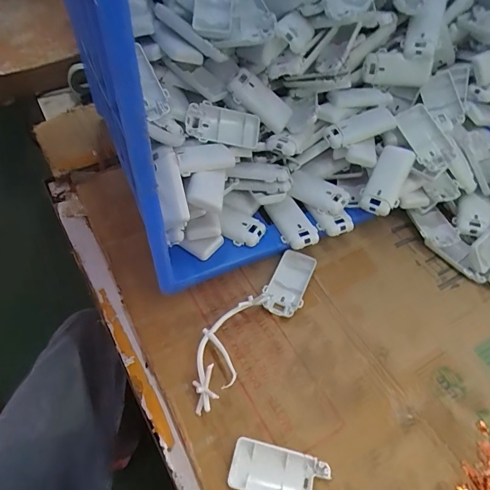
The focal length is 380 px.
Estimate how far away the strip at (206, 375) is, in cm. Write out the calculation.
Opposite edges: (240, 302), (199, 416)
True size ≈ 14.2 cm
Size in the image = √((240 - 199)² + (416 - 302)²) = 121 px
Distance from the camera = focal length · true size / size in the image = 380 · 14.2 / 121 = 44.6 cm
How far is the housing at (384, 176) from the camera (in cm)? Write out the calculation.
Opposite edges: (404, 148), (373, 214)
True size ≈ 10.1 cm
Size in the image = √((404 - 373)² + (214 - 148)²) = 73 px
Distance from the camera = focal length · true size / size in the image = 380 · 10.1 / 73 = 52.6 cm
